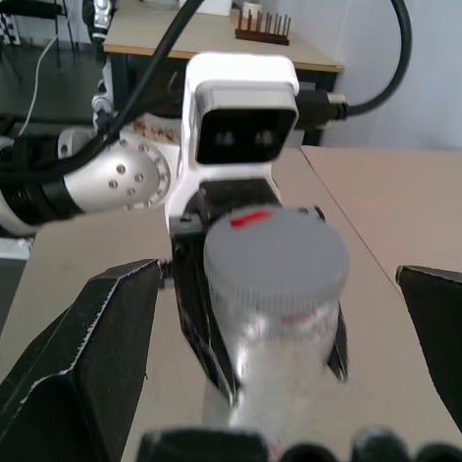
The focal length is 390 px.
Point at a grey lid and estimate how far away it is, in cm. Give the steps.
Position in the image: (281, 262)
Edges: (204, 259), (348, 259)
Span in pixels = 348 - 204 = 144 px
Real span ~ 4.6 cm
Depth = focal length * real span / span in pixels = 390 * 4.6 / 144 = 12.5 cm
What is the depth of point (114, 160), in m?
0.237
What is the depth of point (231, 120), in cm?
15.6
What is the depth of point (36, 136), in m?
0.250
